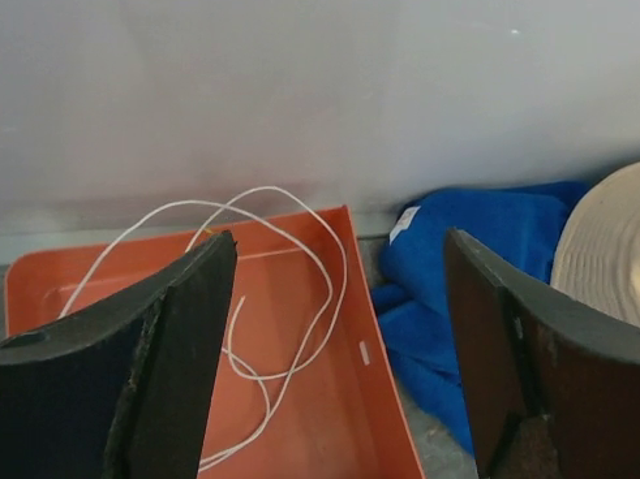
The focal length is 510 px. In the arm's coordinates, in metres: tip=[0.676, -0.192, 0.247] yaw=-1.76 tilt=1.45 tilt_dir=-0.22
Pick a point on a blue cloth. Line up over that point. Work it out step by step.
Blue cloth: at (520, 223)
Spot straight below the gripper: (259, 384)
Error right in the picture: about 0.188 m
Error up in the picture: about 0.120 m
Picture right, in the arm's axes = (cos(yaw), sin(yaw)) = (cos(-1.76), sin(-1.76)) = (-0.188, -0.982)
Picture up, in the arm's axes = (-sin(yaw), cos(yaw)) = (0.982, -0.188)
Move = error right * picture right + error up * picture up = 0.188 * (-0.188, -0.982) + 0.120 * (0.982, -0.188) = (0.082, -0.207) m
Goal = tip + move = (0.676, -0.192) + (0.082, -0.207) = (0.758, -0.399) m
Length of the move = sqrt(0.082^2 + (-0.207)^2) = 0.223 m
Lined up already (within 0.02 m)? 0.223 >= 0.02, so no
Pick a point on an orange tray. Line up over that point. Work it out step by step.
Orange tray: at (338, 432)
Spot straight below the gripper: (259, 384)
Error right in the picture: about 0.052 m
Error up in the picture: about -0.027 m
Picture right, in the arm's axes = (cos(yaw), sin(yaw)) = (cos(-1.76), sin(-1.76)) = (-0.188, -0.982)
Picture up, in the arm's axes = (-sin(yaw), cos(yaw)) = (0.982, -0.188)
Move = error right * picture right + error up * picture up = 0.052 * (-0.188, -0.982) + (-0.027) * (0.982, -0.188) = (-0.036, -0.046) m
Goal = tip + move = (0.676, -0.192) + (-0.036, -0.046) = (0.640, -0.238) m
Length of the move = sqrt((-0.036)^2 + (-0.046)^2) = 0.058 m
Lined up already (within 0.02 m)? 0.058 >= 0.02, so no
